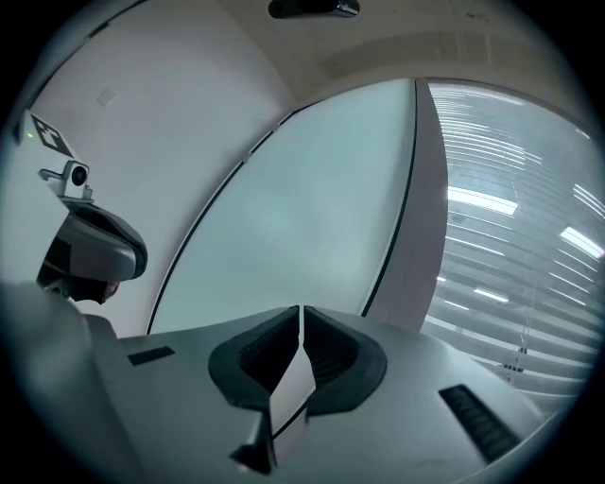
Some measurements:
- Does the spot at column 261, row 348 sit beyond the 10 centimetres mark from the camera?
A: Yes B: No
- B
